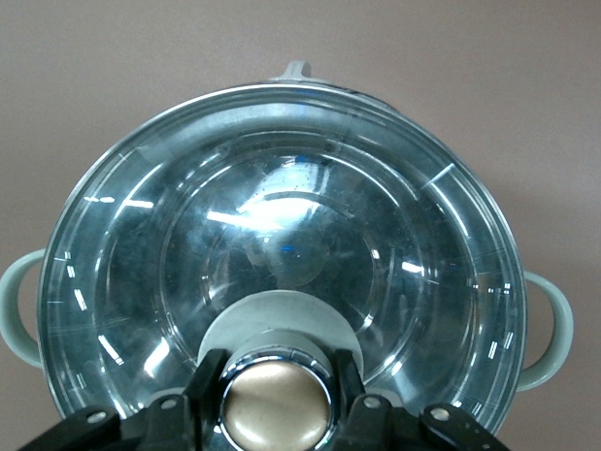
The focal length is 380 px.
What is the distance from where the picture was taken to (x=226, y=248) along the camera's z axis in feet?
0.738

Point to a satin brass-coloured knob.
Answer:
(276, 405)

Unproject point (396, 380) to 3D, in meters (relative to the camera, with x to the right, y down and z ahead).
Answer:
(0.055, 0.090, 0.215)

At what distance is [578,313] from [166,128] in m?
0.353

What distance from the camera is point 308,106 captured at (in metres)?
0.181

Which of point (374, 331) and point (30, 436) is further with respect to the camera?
point (30, 436)

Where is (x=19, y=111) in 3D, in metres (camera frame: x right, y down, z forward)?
(-0.227, -0.093, 0.304)

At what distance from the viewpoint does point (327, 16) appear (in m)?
0.290

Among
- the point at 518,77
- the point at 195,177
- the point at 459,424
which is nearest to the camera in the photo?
the point at 459,424

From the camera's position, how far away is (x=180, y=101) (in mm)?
301

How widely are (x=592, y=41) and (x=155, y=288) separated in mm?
365

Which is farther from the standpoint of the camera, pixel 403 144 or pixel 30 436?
pixel 30 436

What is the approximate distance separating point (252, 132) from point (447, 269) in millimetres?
128

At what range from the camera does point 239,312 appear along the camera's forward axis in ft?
0.529

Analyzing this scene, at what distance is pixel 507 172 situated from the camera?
303 mm

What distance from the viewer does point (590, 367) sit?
0.323 m

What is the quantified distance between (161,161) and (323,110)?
8.6 cm

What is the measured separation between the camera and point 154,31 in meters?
0.294
